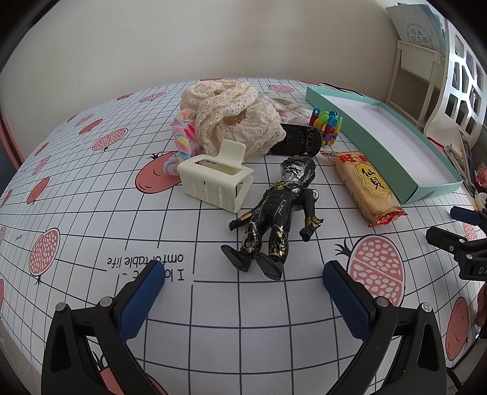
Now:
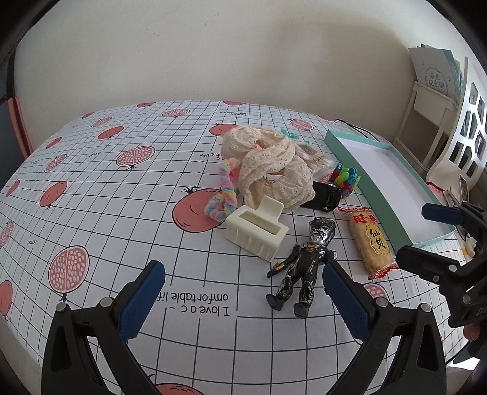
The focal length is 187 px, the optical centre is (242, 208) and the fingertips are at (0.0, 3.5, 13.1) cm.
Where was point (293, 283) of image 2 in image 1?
[261, 233]
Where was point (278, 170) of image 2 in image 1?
[238, 112]
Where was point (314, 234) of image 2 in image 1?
[286, 172]
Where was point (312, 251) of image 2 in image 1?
[282, 189]
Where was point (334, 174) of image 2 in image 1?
[312, 119]
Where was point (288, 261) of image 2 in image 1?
[255, 207]
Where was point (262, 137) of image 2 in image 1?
[222, 88]
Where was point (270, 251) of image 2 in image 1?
[229, 195]
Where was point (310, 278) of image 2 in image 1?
[279, 222]
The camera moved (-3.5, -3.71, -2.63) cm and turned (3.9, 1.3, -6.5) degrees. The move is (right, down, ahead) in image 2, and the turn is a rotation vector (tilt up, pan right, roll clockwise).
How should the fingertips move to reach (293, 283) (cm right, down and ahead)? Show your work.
In image 1: (261, 233)
Lens distortion: too large to triangulate
Estimated depth: about 14.0 cm
Right of the camera: about 4.1 cm
Down from the camera: about 6.1 cm
Offset = (right, down, depth) - fingertips = (4.1, 6.1, 14.0) - (0.0, 3.5, 13.1) = (4.1, 2.6, 0.9) cm
Between the fingers? no
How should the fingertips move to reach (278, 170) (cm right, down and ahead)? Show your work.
In image 1: (238, 112)
Lens distortion: too large to triangulate
Estimated depth: about 18.3 cm
Right of the camera: about 3.6 cm
Down from the camera: about -3.9 cm
Offset = (right, down, depth) - fingertips = (3.6, -3.9, 18.3) - (0.0, 3.5, 13.1) = (3.6, -7.4, 5.2) cm
Between the fingers? no
